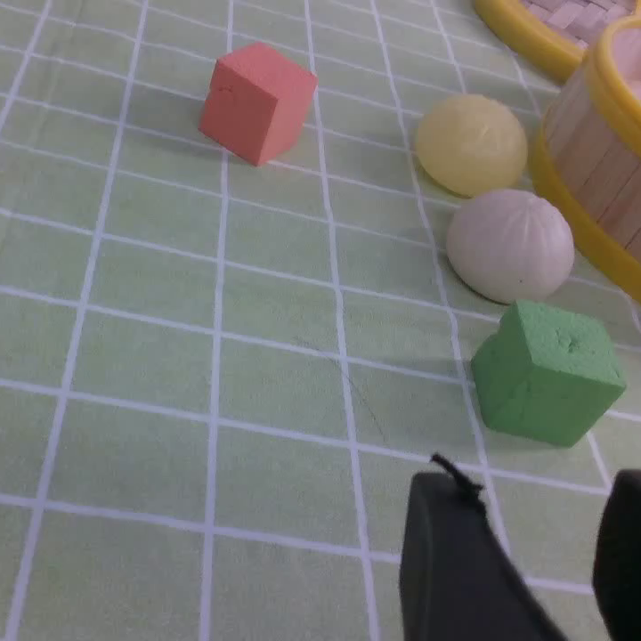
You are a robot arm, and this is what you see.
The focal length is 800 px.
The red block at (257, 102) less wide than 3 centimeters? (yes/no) no
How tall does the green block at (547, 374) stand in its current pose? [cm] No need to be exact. 3
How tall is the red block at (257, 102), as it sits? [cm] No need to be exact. 4
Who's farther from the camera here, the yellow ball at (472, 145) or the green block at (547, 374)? yellow ball
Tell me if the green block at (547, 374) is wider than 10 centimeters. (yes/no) no
